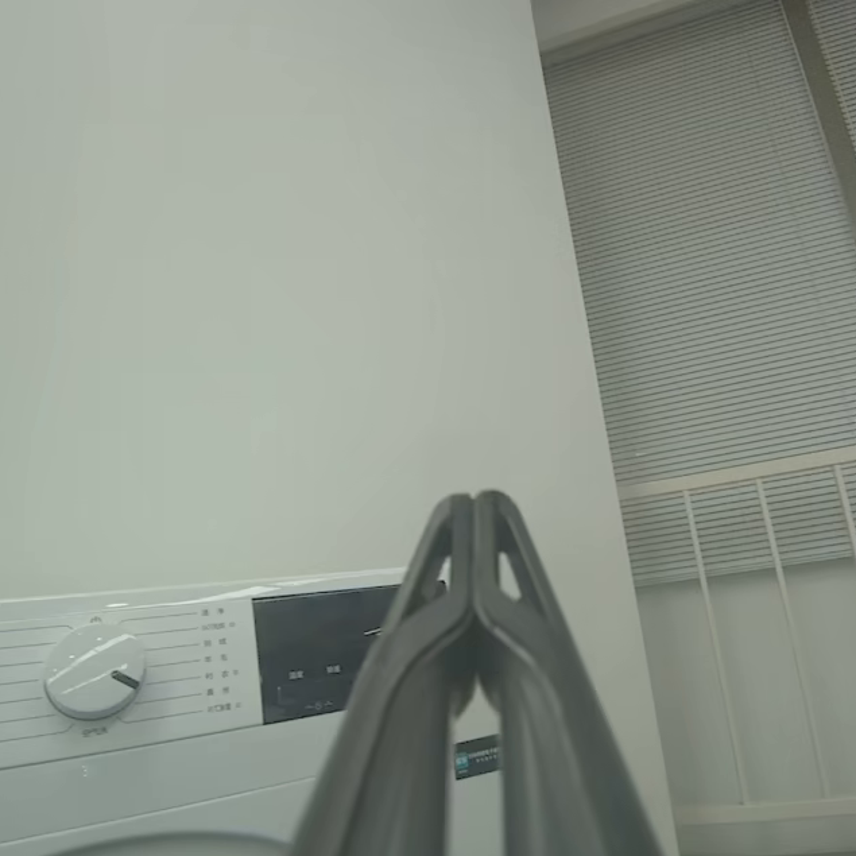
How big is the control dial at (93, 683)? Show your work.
Actual span ≈ 5.9 cm
Opposite edges: (93, 624), (93, 720)
Span in the image = 720 − 624 = 96 px
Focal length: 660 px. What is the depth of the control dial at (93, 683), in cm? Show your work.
Distance from the camera = focal length × actual span ÷ span in the image = 660 × 5.9 ÷ 96 = 40.6 cm
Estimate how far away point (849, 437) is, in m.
1.784
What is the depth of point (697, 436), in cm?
191.0
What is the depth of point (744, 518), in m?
1.867
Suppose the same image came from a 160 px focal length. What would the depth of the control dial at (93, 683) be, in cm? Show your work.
Distance from the camera = focal length × actual span ÷ span in the image = 160 × 5.9 ÷ 96 = 9.8 cm
